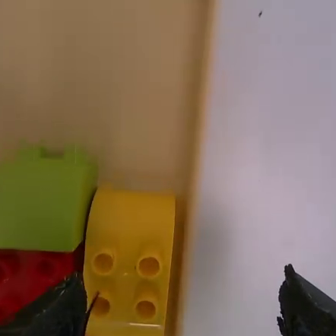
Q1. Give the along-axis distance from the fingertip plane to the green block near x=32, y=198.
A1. 1.5 centimetres

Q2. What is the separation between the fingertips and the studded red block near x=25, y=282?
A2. 5.7 centimetres

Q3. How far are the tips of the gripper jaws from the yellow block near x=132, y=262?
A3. 2.1 centimetres

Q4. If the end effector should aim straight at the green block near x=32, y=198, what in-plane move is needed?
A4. 4.9 centimetres to the left, 2.5 centimetres up

